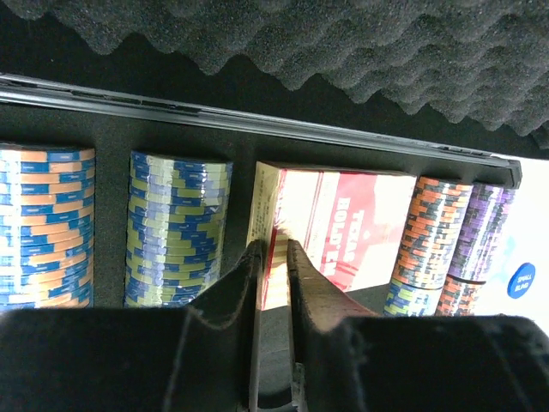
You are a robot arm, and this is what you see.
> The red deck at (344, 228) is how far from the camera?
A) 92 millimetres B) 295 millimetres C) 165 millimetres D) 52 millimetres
C
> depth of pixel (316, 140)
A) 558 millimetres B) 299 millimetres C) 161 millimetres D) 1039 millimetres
C
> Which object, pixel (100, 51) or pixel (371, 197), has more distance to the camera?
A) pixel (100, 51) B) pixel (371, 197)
B
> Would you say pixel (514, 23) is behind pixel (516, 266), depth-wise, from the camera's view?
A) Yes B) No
B
